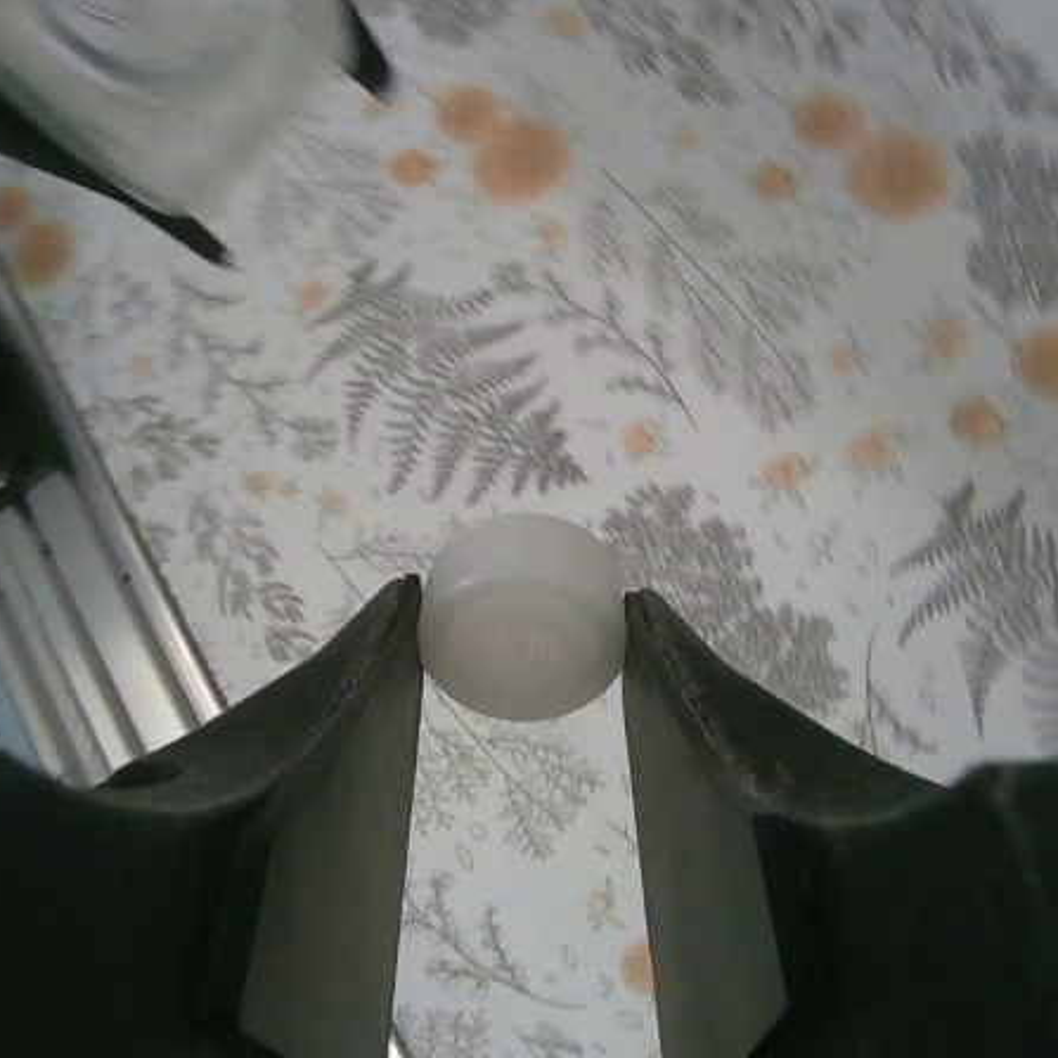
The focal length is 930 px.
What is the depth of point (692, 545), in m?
0.389
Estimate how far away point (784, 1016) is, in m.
0.062
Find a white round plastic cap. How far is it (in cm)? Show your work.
Position in the image: (521, 618)
Edges: (521, 514), (521, 720)
Size in pixels = 720 - 514 = 206 px
Real size ≈ 3.3 cm
Distance = focal length * real size / size in pixels = 930 * 3.3 / 206 = 14.9 cm
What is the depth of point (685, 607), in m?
0.384
